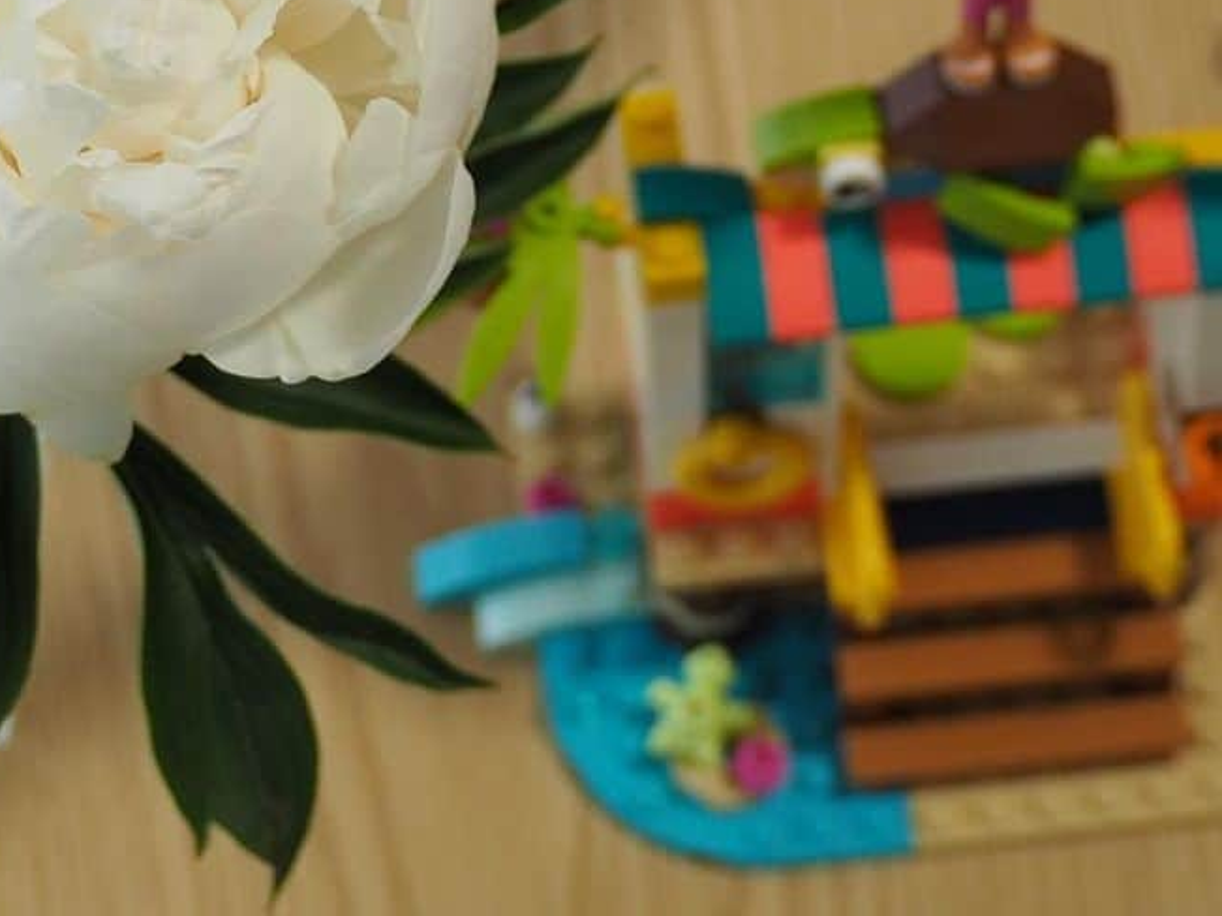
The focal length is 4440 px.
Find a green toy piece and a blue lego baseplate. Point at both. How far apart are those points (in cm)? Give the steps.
Green toy piece: pixel (537, 291), depth ≈ 51.3 cm
Blue lego baseplate: pixel (654, 796), depth ≈ 54.1 cm
Difference across the image ≈ 6.6 cm
Depth difference = 54.1 − 51.3 = 2.8 cm
Distance = √(difference across the image² + depth difference²) = √(6.6² + 2.8²) = 7.2 cm
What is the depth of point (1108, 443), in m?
0.54
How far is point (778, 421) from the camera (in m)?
0.54
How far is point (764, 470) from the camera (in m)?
0.54
